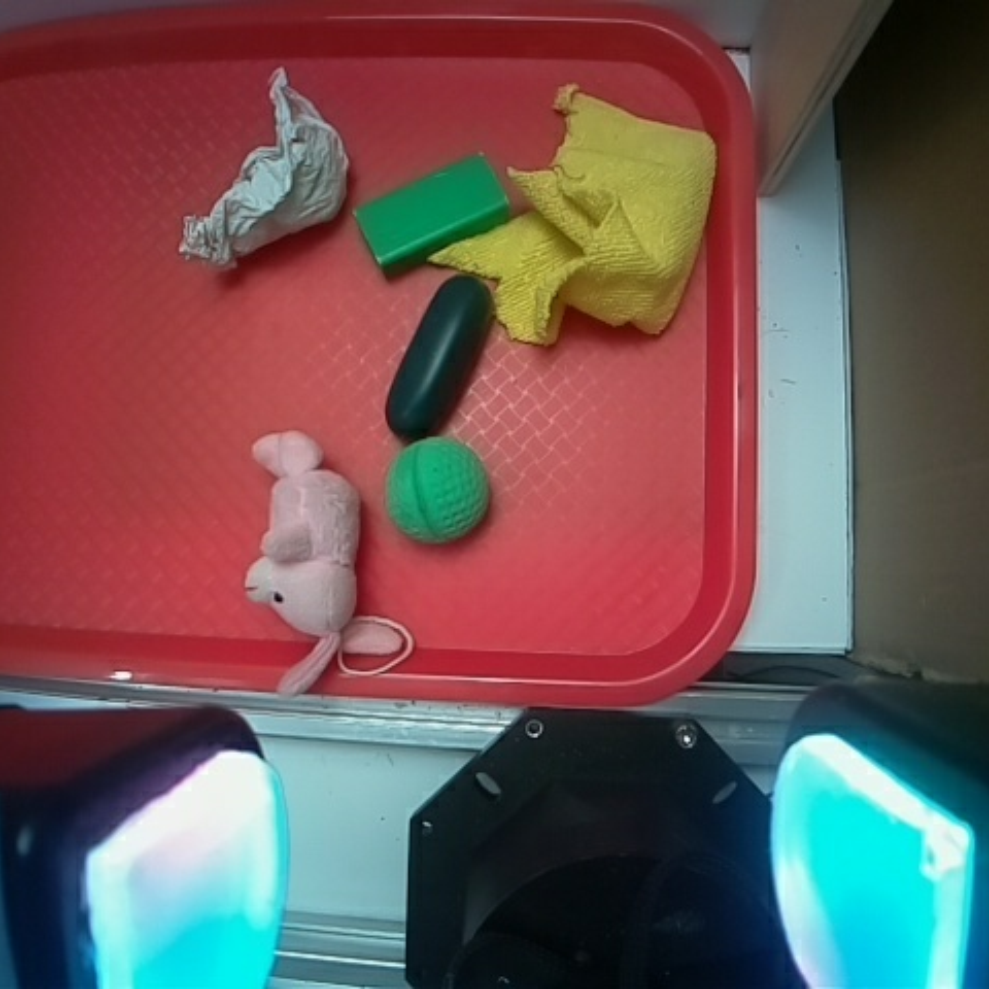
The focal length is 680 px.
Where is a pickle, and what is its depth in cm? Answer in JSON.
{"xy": [439, 353], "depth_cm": 27.8}
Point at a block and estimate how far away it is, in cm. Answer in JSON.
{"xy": [431, 209], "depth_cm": 28.8}
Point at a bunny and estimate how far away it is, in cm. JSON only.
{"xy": [308, 547], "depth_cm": 25.6}
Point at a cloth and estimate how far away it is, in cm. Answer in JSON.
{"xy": [600, 237], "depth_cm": 24.4}
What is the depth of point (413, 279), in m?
0.300
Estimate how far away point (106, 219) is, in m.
0.309
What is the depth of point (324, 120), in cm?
31.0
